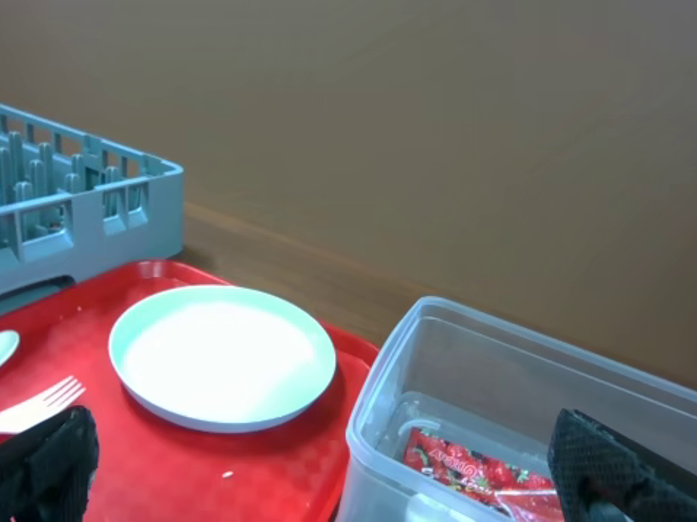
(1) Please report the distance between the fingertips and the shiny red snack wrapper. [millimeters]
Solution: 283 mm
